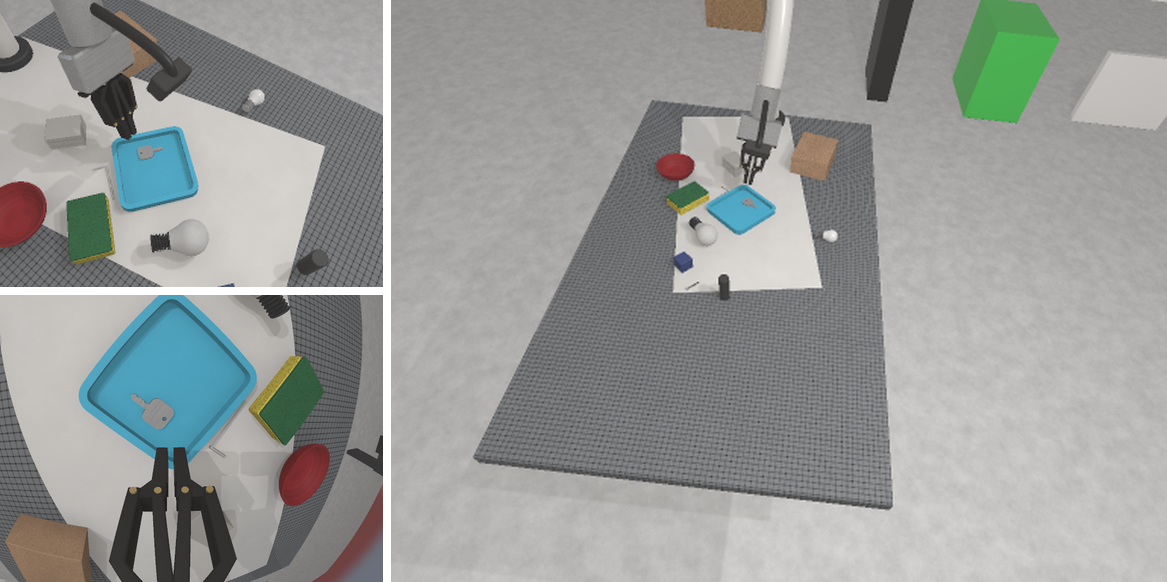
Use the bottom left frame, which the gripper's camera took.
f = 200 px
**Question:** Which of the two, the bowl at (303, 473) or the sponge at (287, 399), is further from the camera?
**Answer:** bowl

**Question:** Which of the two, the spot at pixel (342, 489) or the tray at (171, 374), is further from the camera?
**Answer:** spot at pixel (342, 489)

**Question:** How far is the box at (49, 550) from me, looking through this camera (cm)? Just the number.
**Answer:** 15.2

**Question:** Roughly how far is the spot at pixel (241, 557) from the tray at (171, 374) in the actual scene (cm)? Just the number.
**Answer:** 34.9

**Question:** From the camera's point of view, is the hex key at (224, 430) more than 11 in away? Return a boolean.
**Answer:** False

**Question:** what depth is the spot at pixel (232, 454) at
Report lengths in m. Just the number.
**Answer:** 0.225

